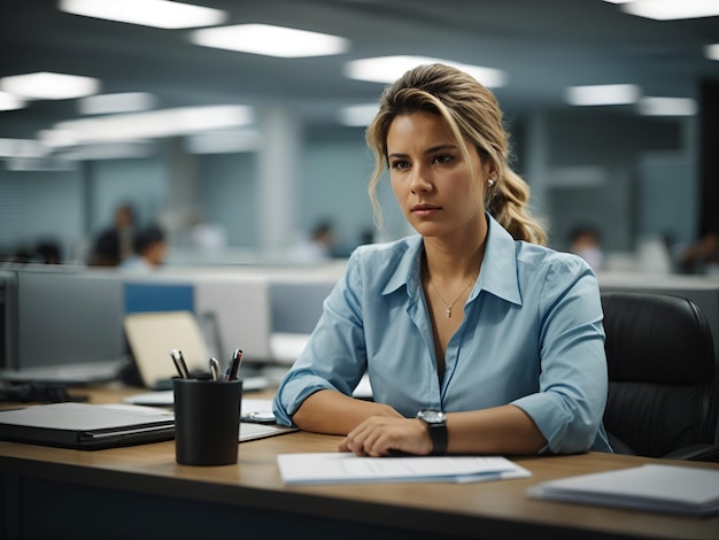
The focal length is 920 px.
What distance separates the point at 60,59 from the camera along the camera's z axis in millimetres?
9016

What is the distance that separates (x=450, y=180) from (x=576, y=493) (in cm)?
69

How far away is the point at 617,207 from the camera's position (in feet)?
45.6

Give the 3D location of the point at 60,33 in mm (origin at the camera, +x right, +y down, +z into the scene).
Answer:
(-2541, -2004, 7820)

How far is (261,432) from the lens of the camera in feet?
5.24

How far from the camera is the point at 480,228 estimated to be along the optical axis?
1772mm

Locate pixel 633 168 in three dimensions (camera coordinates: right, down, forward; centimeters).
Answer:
(410, -152, 1378)

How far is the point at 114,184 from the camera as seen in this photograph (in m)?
17.0

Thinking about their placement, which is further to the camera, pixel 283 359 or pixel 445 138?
pixel 283 359

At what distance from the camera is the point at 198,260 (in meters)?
13.5

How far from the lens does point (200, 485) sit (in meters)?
1.21

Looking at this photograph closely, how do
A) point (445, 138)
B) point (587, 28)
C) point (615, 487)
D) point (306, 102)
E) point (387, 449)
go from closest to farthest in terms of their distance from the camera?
point (615, 487), point (387, 449), point (445, 138), point (587, 28), point (306, 102)

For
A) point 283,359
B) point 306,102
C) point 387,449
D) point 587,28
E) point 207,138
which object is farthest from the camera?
point 207,138

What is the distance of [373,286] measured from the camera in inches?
70.0

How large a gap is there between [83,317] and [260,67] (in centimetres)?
755

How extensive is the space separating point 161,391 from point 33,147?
3.46 feet

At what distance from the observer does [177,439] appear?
1312 millimetres

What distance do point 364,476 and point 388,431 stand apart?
0.50 feet

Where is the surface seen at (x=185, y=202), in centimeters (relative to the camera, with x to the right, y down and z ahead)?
(-293, -113, 1552)

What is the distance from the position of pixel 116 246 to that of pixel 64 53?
3.13 meters

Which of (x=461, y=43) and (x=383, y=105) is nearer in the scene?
(x=383, y=105)

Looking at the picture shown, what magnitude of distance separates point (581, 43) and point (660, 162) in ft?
17.6
